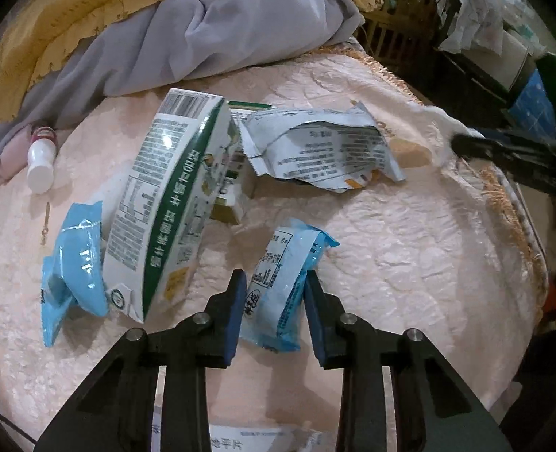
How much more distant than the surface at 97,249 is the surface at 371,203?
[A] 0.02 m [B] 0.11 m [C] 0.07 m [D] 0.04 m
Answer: [C] 0.07 m
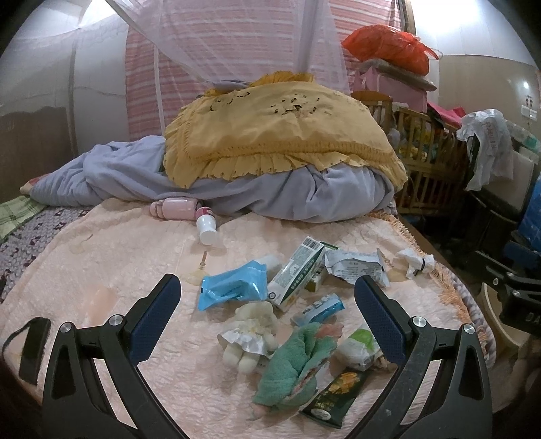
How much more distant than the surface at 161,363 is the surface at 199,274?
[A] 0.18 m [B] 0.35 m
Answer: [A] 0.18 m
